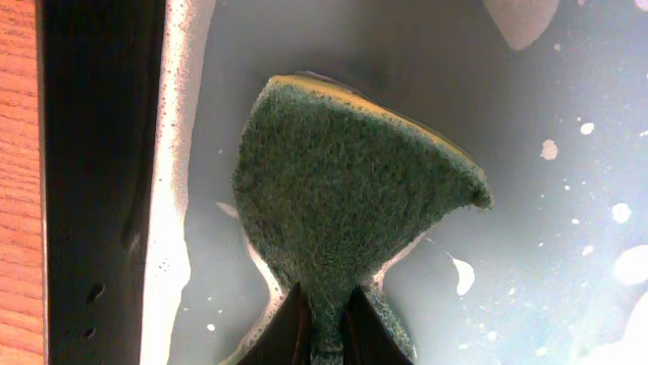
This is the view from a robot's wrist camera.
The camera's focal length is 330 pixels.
Between the point at (619,54) and the point at (301,344), the greater distance from the camera belongs to the point at (619,54).
The point at (467,330) sits 11.2 cm from the camera.
Relative to the camera, the point at (110,177) sits at a depth of 9.2 cm.
